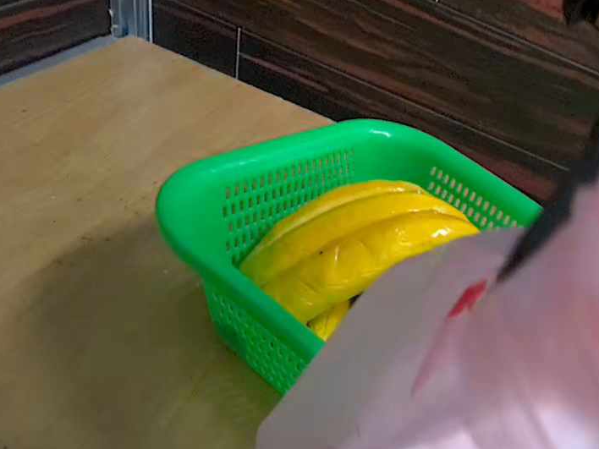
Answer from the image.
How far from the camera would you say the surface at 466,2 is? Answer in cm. It's about 64.0 centimeters away.
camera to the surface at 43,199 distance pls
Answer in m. I'd say 0.516 meters.
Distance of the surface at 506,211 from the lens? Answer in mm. I'd estimate 454 millimeters.
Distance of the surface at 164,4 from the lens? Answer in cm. Somewhere near 81.3 centimeters.
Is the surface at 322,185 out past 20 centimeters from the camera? Yep.
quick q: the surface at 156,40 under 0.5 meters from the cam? Nope.
